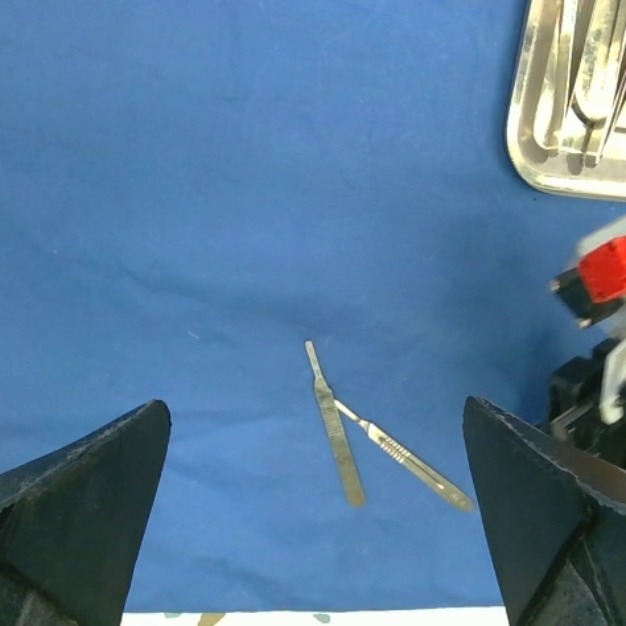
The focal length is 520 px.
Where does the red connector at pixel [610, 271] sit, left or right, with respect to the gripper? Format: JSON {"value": "right"}
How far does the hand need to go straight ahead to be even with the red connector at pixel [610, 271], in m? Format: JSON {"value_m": 0.060}
